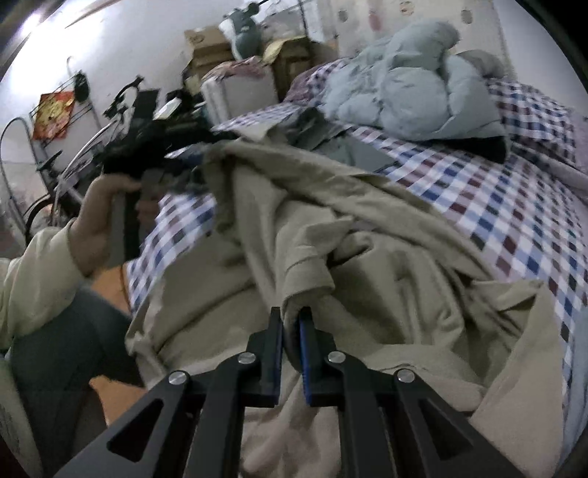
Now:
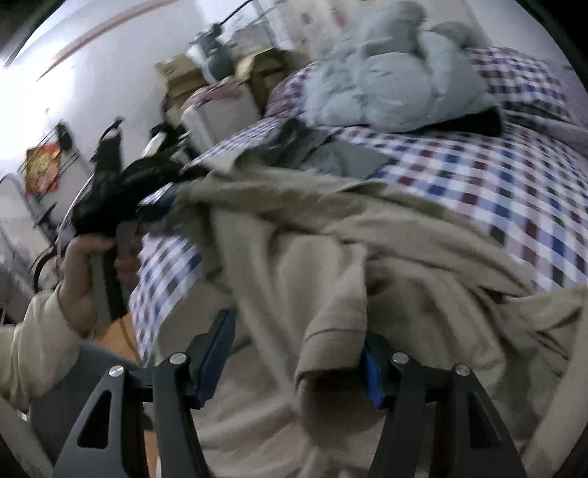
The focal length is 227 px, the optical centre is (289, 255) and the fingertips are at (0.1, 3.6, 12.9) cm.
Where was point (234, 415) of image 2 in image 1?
[225, 351]
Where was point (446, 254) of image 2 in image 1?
[428, 237]
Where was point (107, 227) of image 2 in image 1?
[134, 171]
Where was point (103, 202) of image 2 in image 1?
[139, 145]
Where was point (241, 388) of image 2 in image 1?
[240, 327]
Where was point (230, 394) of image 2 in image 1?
[226, 334]
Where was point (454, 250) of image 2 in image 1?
[435, 236]
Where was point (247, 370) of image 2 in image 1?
[246, 311]
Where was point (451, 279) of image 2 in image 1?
[429, 257]
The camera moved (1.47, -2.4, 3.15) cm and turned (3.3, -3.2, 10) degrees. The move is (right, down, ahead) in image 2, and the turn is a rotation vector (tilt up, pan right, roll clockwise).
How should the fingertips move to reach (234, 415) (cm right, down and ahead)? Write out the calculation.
Match in image 1: (225, 351)
Lens distortion: too large to triangulate
Estimated depth ~ 13.3 cm
Right of the camera ~ -4.1 cm
Down from the camera ~ 11.8 cm
Offset = (right, down, depth) - fingertips = (-4.1, 11.8, 13.3) - (0.1, 3.6, 12.9) = (-4.2, 8.2, 0.4) cm
Between the fingers? no
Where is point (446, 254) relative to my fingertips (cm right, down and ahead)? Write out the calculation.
Match in image 1: (428, 237)
Lens distortion: too large to triangulate
Estimated depth ~ 12.7 cm
Right of the camera ~ 10.7 cm
Down from the camera ~ 0.0 cm
Offset = (right, down, depth) - fingertips = (10.7, 0.0, 12.7) - (0.1, 3.6, 12.9) = (10.6, -3.6, -0.2) cm
Between the fingers? no
